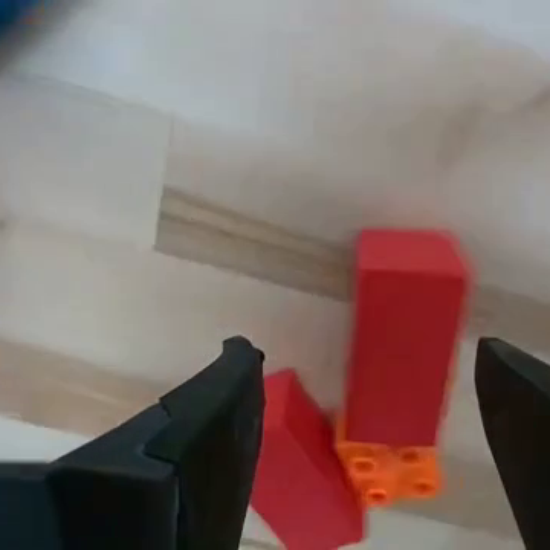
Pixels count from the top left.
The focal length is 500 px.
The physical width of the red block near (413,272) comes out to 2.8 centimetres.
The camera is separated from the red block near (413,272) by 12.9 centimetres.
